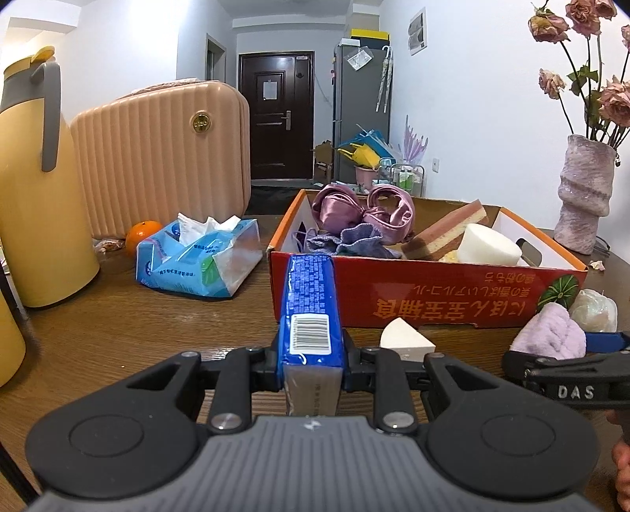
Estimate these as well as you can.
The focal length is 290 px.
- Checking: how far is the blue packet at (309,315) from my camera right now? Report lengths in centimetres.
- Roughly 12 centimetres.
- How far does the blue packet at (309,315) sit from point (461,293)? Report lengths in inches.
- Straight line: 6 inches.
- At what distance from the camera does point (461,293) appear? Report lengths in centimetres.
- The camera is 22 centimetres from point (461,293).
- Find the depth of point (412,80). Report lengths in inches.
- Close to 73 inches.
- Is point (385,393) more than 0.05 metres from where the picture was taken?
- yes
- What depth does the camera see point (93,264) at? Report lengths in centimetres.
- About 31 centimetres from the camera.
